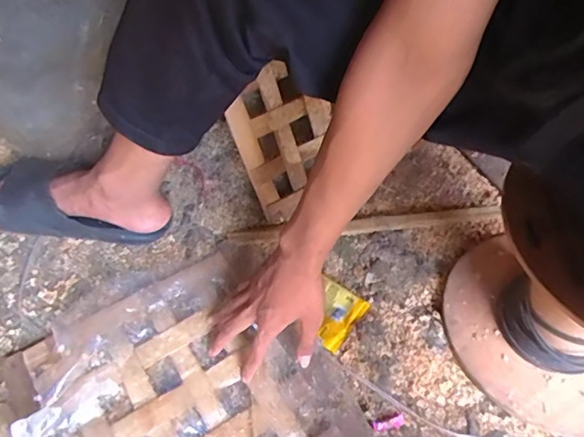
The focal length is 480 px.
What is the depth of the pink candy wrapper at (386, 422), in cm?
57.7
